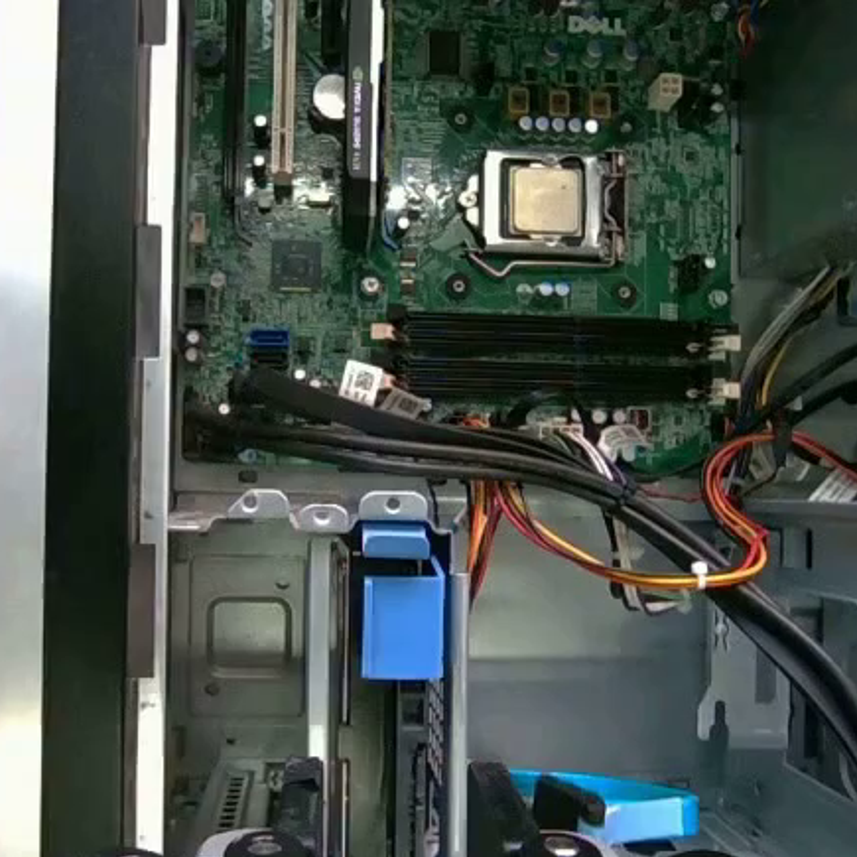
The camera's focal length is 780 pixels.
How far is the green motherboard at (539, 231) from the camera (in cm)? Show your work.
True span ≈ 24.3 cm
Opposite edges: (188, 223), (730, 236)
Span in the image = sqrt((730 - 188)^2 + (236 - 223)^2) = 542 px
Distance from the camera = focal length * true span / span in the image = 780 * 24.3 / 542 = 35.0 cm
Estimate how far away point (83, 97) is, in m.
0.179
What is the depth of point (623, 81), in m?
0.350
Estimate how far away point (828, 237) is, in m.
0.308
